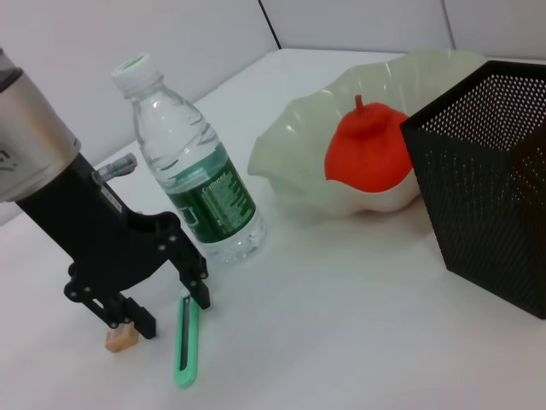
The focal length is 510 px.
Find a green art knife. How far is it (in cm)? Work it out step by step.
Location: (188, 340)
Edges: (175, 339), (198, 341)
Apparent size = sqrt((198 - 175)^2 + (341 - 339)^2) = 23 px
Real size: about 1.8 cm
Distance = focal length * real size / apparent size = 510 * 1.8 / 23 = 39.9 cm
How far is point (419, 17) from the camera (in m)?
0.595
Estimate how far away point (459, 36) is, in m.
0.564
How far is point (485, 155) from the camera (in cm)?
23.3
